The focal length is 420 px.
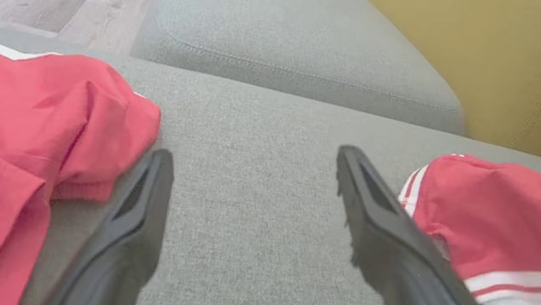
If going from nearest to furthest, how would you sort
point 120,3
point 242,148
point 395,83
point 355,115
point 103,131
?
point 103,131 < point 242,148 < point 355,115 < point 395,83 < point 120,3

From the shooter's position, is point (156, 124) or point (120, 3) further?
point (120, 3)

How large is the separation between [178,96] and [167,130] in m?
0.067

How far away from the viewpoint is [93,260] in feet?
0.243

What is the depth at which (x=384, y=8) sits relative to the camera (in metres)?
1.154

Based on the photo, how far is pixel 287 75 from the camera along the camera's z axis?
60.7 centimetres

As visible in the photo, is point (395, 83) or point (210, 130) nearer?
point (210, 130)

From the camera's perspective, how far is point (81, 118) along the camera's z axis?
212 millimetres

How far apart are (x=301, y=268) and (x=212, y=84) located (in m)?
0.234

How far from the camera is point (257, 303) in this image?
22.3cm

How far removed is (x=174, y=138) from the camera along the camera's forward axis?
12.24 inches

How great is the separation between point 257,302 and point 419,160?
0.242 metres

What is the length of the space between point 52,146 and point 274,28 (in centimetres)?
50.6

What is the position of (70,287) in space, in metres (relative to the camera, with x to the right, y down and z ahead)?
(-0.033, 0.022, 0.068)

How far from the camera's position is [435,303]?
6.6 cm

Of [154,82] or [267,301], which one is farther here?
[154,82]

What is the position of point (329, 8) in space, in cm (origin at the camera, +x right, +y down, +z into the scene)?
(11.7, -28.5, 81.3)

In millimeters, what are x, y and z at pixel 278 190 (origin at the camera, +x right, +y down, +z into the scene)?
(6, 27, 298)

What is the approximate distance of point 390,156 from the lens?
1.285 feet

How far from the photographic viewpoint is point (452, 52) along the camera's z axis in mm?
848

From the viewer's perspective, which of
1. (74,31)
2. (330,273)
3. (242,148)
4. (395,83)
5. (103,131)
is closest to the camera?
(103,131)

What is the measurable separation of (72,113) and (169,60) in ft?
1.262

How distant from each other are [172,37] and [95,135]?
404 mm
